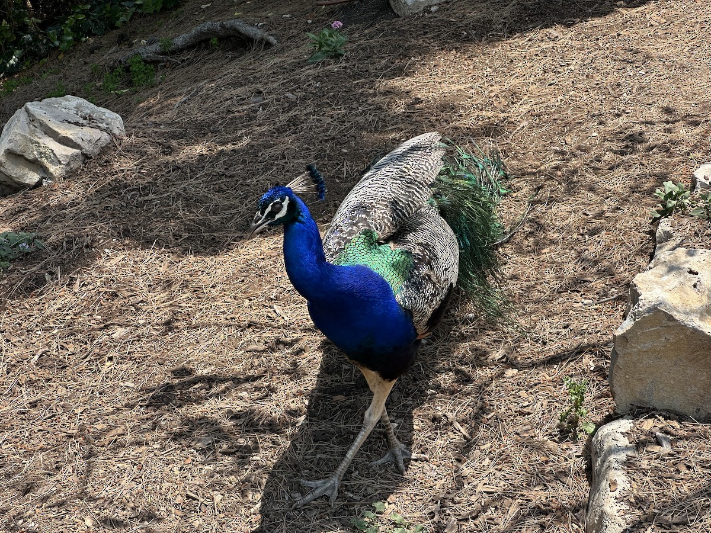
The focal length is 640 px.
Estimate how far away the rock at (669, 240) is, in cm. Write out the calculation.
Opposite edges: (670, 217), (654, 257)
Real span ≈ 22.1 cm
Span in the image = √((670 − 654)² + (257 − 217)²) = 43 px
Distance from the camera = focal length × real span ÷ span in the image = 640 × 22.1 ÷ 43 = 328.9 cm
